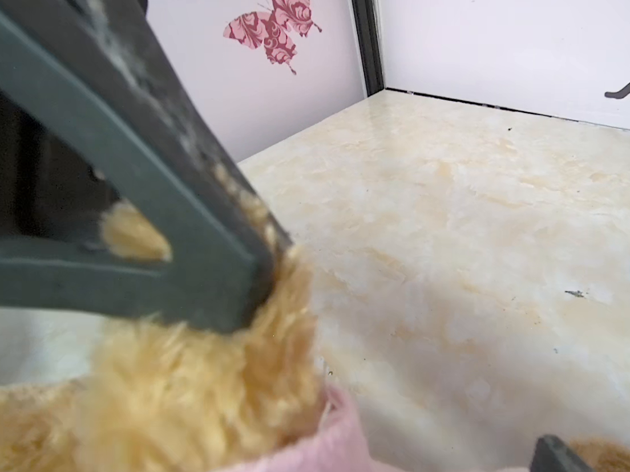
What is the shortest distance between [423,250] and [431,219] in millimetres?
52

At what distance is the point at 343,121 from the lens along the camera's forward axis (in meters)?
0.703

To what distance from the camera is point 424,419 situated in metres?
0.247

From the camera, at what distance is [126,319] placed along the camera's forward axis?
0.239 feet

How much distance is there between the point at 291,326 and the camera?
6.6 cm

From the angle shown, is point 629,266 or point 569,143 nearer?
point 629,266

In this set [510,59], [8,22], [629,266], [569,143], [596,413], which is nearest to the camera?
[8,22]

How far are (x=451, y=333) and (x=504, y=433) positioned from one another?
0.081 meters

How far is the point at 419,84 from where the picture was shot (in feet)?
2.451

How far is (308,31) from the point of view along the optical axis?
733mm

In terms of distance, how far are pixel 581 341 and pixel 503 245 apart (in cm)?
11.7

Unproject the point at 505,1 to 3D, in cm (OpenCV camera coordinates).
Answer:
(29.0, -33.3, 54.8)

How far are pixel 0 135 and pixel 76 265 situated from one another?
0.032m

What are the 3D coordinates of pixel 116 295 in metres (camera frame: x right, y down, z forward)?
(-0.033, 0.010, 0.071)

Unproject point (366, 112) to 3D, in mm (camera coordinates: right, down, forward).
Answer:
(99, -217, 712)

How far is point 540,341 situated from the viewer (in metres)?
0.263

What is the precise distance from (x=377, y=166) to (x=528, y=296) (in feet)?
0.959

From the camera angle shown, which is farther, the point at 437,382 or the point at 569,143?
the point at 569,143

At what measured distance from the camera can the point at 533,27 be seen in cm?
52.9

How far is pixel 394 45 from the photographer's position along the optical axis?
0.760 m

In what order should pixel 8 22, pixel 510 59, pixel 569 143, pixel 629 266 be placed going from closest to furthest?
1. pixel 8 22
2. pixel 629 266
3. pixel 569 143
4. pixel 510 59

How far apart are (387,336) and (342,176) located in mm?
280

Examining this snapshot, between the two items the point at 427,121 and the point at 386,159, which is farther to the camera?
the point at 427,121
